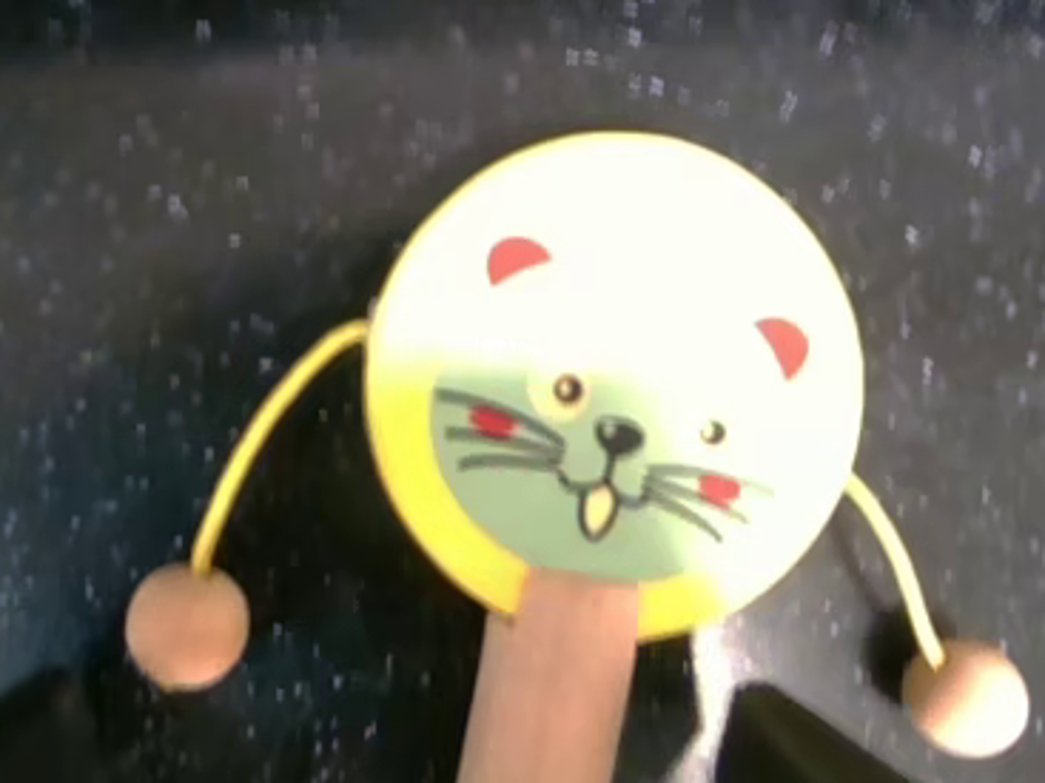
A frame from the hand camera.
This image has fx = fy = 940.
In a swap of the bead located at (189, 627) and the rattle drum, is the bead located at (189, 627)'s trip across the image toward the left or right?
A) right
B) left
A)
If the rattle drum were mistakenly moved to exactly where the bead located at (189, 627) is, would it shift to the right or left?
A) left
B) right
A)
